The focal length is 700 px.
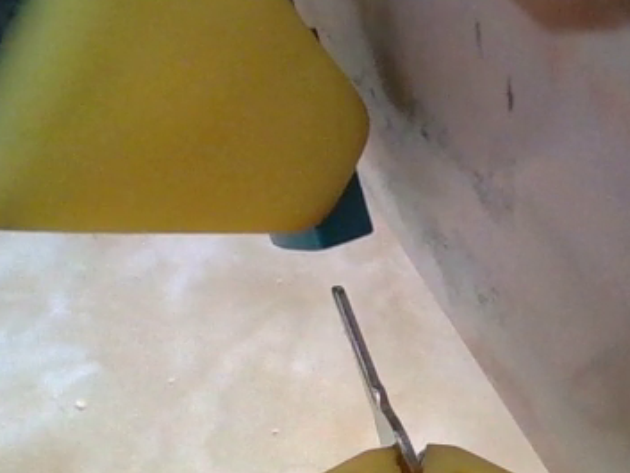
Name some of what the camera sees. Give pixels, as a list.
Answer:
- key (366, 368)

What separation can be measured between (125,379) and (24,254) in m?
0.05

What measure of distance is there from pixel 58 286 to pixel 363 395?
0.293 ft

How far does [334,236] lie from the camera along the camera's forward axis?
8.4cm

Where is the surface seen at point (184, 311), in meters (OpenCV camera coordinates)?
(-0.030, 0.018, 0.172)

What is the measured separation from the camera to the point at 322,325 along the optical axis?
0.16 m

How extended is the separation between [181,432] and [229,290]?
0.111 ft

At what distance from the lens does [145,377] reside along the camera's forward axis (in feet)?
0.55

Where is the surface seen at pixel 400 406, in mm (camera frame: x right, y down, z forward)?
(18, 34, 142)

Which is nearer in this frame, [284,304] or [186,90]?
[186,90]

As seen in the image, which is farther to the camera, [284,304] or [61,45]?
[284,304]

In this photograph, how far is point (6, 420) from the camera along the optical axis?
0.572 feet

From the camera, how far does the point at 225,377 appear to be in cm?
15.9

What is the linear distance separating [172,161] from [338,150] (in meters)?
0.02

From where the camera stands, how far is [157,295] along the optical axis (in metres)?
0.18

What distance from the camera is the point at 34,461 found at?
0.545 ft

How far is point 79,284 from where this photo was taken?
18.7cm

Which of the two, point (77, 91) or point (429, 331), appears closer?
point (77, 91)
